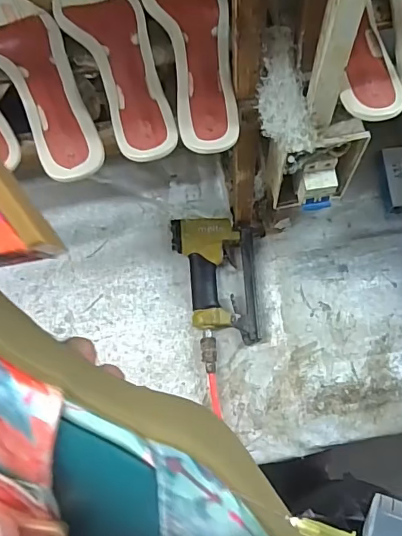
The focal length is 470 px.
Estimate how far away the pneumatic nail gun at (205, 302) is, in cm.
72.6
